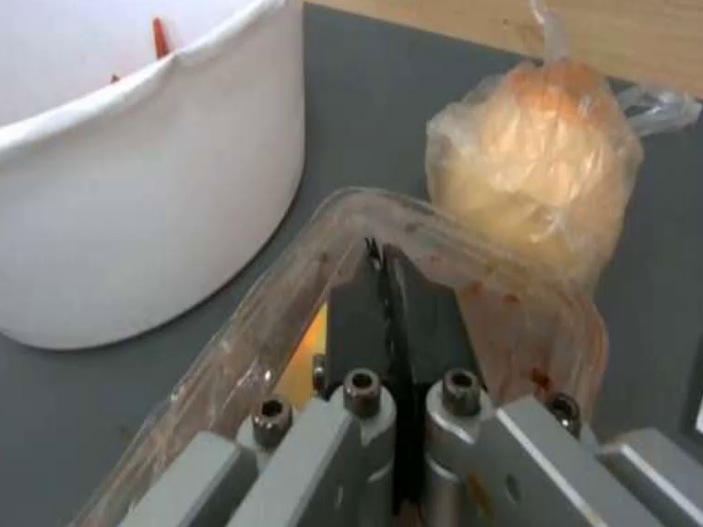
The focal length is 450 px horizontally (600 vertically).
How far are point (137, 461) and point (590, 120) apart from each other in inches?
7.79

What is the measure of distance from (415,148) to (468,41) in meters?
0.111

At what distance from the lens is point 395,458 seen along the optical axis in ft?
0.326

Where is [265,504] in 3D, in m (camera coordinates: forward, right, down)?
(0.063, -0.012, 0.026)

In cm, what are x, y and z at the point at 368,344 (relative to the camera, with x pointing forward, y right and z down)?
(10.5, 0.4, 1.4)

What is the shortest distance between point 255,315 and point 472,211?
3.88 inches

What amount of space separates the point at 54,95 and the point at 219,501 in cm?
31.1

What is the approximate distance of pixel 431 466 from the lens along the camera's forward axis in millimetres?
90

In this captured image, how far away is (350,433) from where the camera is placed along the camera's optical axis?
79 millimetres

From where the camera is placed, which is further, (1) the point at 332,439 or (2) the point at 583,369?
(2) the point at 583,369

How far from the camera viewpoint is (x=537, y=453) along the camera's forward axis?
69mm

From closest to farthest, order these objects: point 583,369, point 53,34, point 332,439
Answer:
point 332,439, point 583,369, point 53,34

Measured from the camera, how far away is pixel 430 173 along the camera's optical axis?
20.0cm

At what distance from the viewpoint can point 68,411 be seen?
0.187 meters

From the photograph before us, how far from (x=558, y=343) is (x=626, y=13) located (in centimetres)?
26.1

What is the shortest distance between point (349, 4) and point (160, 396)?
0.325 meters

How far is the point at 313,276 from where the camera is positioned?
206 millimetres

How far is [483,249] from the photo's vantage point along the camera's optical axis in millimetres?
177

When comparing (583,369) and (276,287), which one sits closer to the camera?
(583,369)

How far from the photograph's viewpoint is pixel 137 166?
0.156 metres

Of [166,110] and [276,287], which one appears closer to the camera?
[166,110]

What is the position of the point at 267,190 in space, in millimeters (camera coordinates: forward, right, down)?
(216, -41, -27)

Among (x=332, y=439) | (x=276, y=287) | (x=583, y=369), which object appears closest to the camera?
(x=332, y=439)
